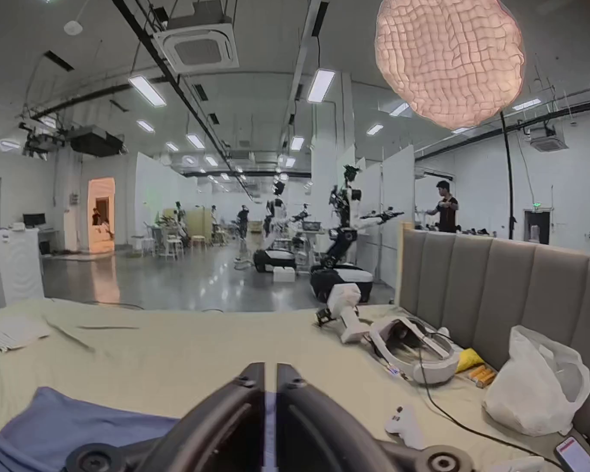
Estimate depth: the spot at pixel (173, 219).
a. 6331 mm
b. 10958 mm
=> a
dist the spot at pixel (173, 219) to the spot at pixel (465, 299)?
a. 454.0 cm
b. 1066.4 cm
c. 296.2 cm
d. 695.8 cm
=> d
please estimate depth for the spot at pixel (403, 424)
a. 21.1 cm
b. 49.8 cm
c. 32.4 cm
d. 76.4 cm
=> c
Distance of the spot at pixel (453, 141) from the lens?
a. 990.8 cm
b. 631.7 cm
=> b
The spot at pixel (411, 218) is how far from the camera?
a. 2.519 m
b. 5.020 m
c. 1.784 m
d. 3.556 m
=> a
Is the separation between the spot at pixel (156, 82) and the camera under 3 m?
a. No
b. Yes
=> a
